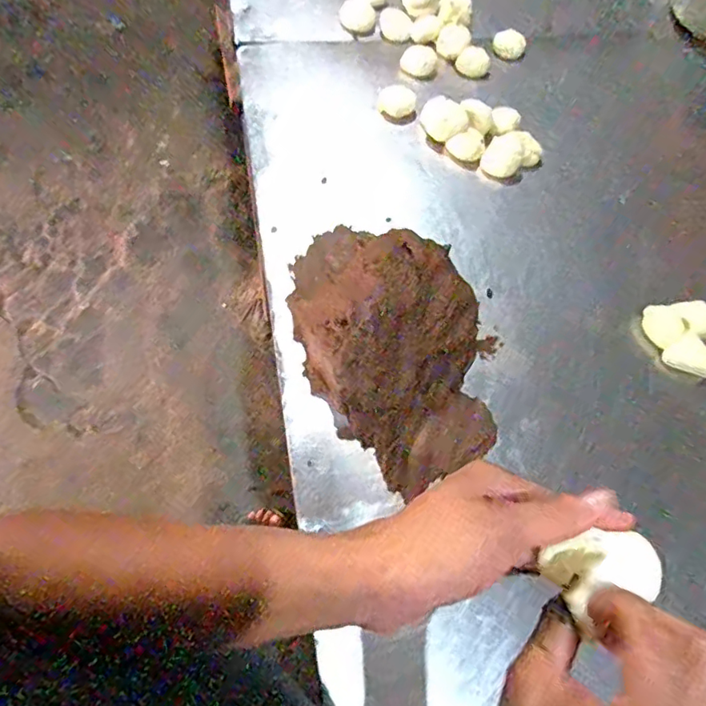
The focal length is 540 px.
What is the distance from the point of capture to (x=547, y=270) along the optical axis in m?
0.755

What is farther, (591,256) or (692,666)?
(591,256)

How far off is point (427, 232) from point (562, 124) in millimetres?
337

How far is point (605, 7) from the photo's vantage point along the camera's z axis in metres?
0.989

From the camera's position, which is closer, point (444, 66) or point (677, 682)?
point (677, 682)

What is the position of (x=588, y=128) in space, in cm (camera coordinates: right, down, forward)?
(37.7, -35.9, 86.5)

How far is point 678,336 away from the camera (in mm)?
709

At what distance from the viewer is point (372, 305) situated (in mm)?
593

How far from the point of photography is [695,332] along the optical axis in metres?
0.711

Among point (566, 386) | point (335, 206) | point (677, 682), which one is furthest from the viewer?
point (335, 206)

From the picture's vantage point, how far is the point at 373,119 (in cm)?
86.7

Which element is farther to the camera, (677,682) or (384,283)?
(384,283)

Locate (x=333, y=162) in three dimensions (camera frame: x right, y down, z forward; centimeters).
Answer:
(-3.0, -28.6, 81.5)

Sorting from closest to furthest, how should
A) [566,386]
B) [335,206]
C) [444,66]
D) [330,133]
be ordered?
[566,386] < [335,206] < [330,133] < [444,66]

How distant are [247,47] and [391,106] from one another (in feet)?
0.918

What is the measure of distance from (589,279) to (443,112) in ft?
1.118

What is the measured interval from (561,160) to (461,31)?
0.314 metres

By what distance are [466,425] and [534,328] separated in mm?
179

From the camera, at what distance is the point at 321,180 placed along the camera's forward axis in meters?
0.792

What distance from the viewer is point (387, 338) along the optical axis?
0.600m

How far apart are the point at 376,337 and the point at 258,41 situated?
2.120 ft

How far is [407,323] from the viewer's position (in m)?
0.615

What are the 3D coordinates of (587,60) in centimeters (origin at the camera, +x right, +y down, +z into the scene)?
(41.0, -51.0, 94.4)
